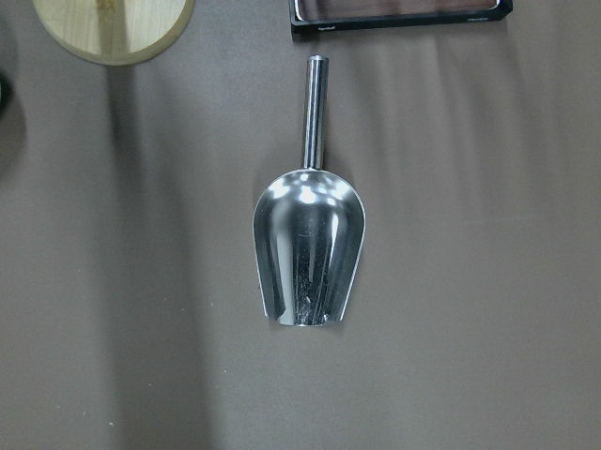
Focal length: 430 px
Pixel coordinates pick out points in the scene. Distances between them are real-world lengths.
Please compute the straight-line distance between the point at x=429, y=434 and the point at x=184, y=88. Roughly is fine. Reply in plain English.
The real-world distance between the point at x=429, y=434 and the point at x=184, y=88 is approximately 40 cm.
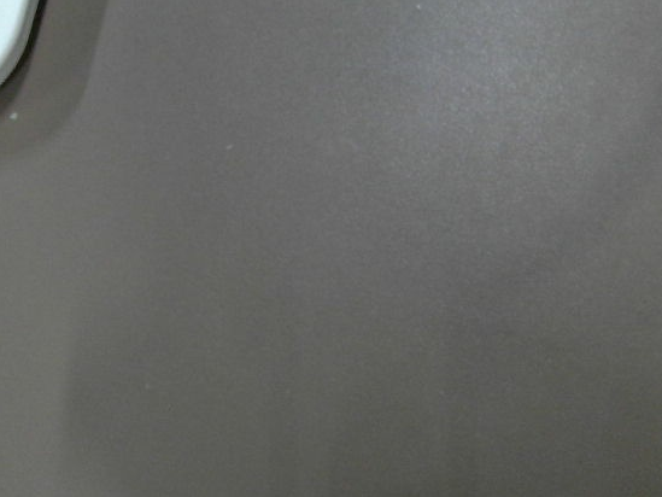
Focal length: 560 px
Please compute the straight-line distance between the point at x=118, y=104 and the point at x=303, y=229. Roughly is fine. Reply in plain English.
The real-world distance between the point at x=118, y=104 and the point at x=303, y=229 is approximately 7 cm.
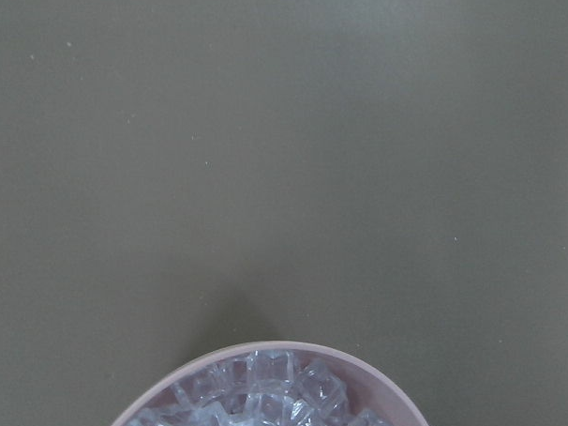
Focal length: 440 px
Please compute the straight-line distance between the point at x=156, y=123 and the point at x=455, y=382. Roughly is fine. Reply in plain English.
The real-world distance between the point at x=156, y=123 and the point at x=455, y=382 is approximately 30 cm.
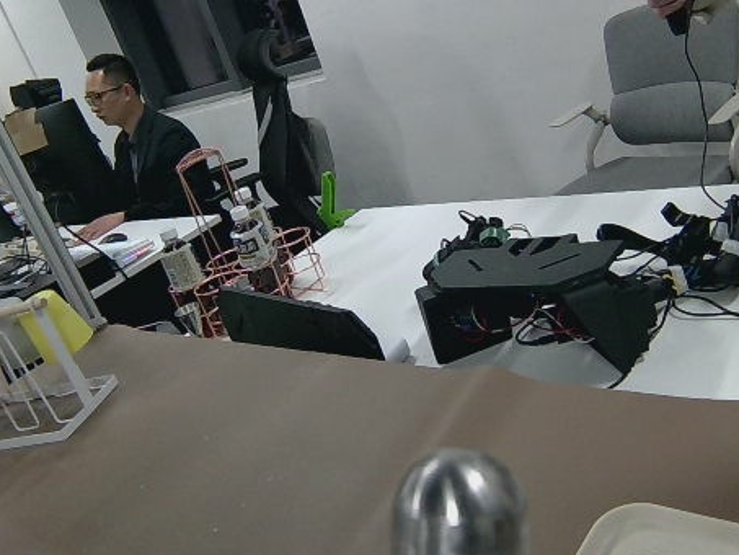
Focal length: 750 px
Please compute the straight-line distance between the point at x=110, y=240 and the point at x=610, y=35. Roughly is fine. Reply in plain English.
The real-world distance between the point at x=110, y=240 and the point at x=610, y=35 is approximately 177 cm.
